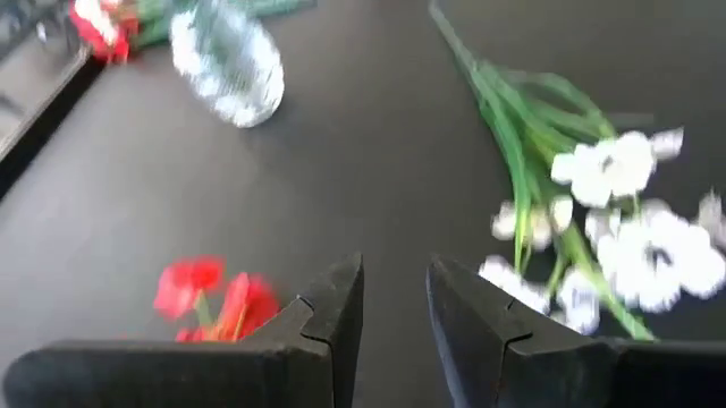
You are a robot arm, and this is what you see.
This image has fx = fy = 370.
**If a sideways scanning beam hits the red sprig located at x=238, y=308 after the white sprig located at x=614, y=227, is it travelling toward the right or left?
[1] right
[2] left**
[2] left

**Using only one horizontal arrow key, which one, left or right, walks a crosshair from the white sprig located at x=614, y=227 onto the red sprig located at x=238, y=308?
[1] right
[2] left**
[2] left

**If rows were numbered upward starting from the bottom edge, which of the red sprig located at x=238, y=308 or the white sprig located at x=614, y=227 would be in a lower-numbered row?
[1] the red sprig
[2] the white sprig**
[1] the red sprig

